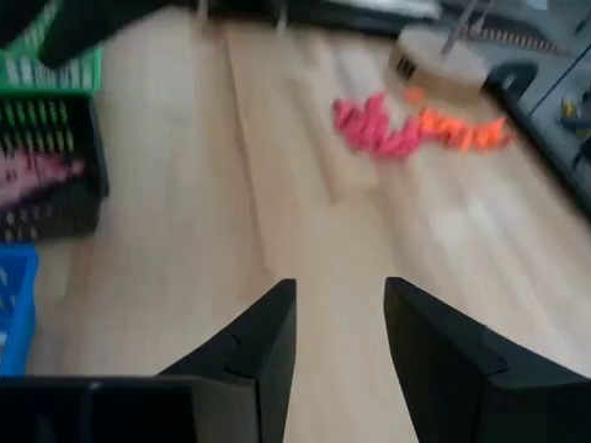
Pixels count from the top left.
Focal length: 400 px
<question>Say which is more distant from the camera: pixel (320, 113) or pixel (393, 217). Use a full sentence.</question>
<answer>Comparing how far pixel (320, 113) and pixel (393, 217) are from the camera, the farther is pixel (320, 113).</answer>
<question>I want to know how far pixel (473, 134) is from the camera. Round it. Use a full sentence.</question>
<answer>The depth of pixel (473, 134) is 0.50 m.</answer>
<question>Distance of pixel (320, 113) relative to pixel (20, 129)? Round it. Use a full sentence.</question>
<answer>Pixel (20, 129) and pixel (320, 113) sit about 0.29 m from each other.</answer>
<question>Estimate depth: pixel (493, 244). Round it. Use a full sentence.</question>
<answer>From where the picture was taken, pixel (493, 244) is about 0.39 m away.</answer>
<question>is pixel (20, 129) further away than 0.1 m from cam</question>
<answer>Yes.</answer>
